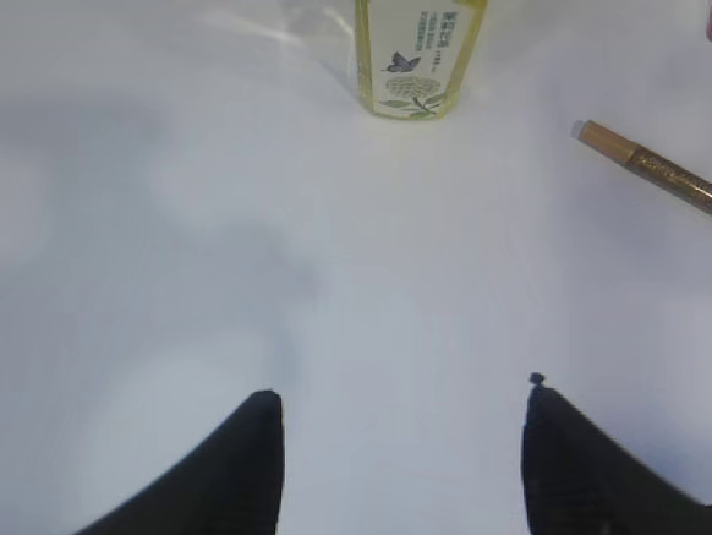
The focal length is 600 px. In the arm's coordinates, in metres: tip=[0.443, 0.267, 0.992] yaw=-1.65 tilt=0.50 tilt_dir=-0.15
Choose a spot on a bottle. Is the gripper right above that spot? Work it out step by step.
Bottle: at (416, 50)
Going straight down, the gripper lands at: (381, 381)
Error right in the picture ≈ 0.013 m
Error up in the picture ≈ 0.156 m
Picture right, in the arm's axes = (cos(yaw), sin(yaw)) = (cos(-1.65), sin(-1.65)) = (-0.079, -0.997)
Picture up, in the arm's axes = (-sin(yaw), cos(yaw)) = (0.997, -0.079)
Move = error right × picture right + error up × picture up = 0.013 × (-0.079, -0.997) + 0.156 × (0.997, -0.079) = (0.155, -0.025) m
New position = tip + move = (0.443, 0.267) + (0.155, -0.025) = (0.598, 0.242) m
Length of the move = √(0.155² + (-0.025)²) = 0.157 m
Lined up (within 0.02 m)? 0.157 ≥ 0.02, so no
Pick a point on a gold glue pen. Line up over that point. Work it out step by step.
Gold glue pen: at (679, 183)
Going straight down, the gripper lands at: (381, 381)
Error right in the picture ≈ 0.173 m
Error up in the picture ≈ 0.118 m
Picture right, in the arm's axes = (cos(yaw), sin(yaw)) = (cos(-1.65), sin(-1.65)) = (-0.079, -0.997)
Picture up, in the arm's axes = (-sin(yaw), cos(yaw)) = (0.997, -0.079)
Move = error right × picture right + error up × picture up = 0.173 × (-0.079, -0.997) + 0.118 × (0.997, -0.079) = (0.104, -0.182) m
New position = tip + move = (0.443, 0.267) + (0.104, -0.182) = (0.547, 0.085) m
Length of the move = √(0.104² + (-0.182)²) = 0.210 m
Lined up already (within 0.02 m)? 0.210 ≥ 0.02, so no
